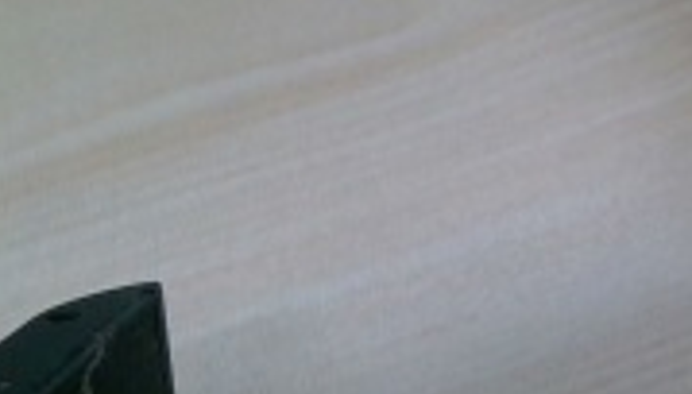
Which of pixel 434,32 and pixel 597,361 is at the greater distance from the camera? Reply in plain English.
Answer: Pixel 434,32 lies farther out.
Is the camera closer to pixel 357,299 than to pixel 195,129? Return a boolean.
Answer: True
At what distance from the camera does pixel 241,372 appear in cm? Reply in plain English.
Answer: Maybe 11.7cm.
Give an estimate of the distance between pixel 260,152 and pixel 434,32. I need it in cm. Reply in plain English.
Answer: About 3.6cm.
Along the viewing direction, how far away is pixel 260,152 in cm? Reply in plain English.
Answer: Depth: 13.8cm.
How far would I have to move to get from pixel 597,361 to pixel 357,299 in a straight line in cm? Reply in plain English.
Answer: Straight line: 3.5cm.
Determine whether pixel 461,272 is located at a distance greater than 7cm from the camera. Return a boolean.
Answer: True
